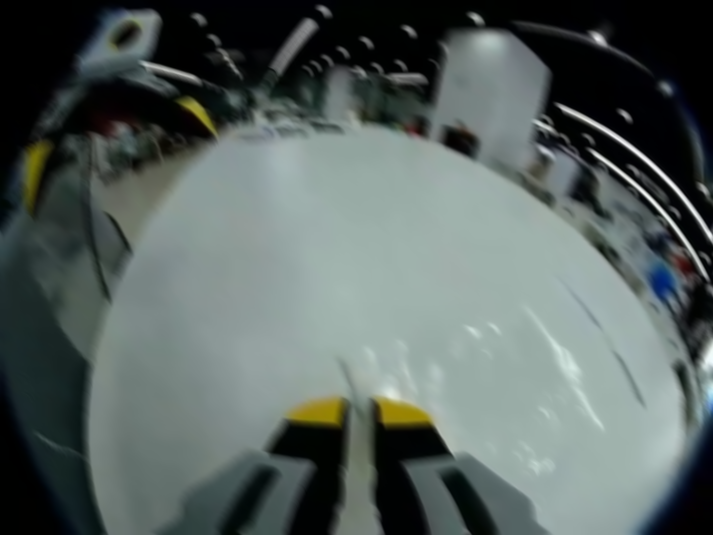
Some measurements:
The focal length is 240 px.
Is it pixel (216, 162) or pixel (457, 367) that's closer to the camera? pixel (457, 367)
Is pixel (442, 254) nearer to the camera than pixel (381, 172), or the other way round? pixel (442, 254)
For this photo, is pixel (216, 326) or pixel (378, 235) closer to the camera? pixel (216, 326)
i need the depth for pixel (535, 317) 7.9 inches
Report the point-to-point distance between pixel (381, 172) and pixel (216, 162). 14.8 inches
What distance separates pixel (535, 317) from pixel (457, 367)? 5.3 inches
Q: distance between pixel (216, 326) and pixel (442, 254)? 9.1 inches
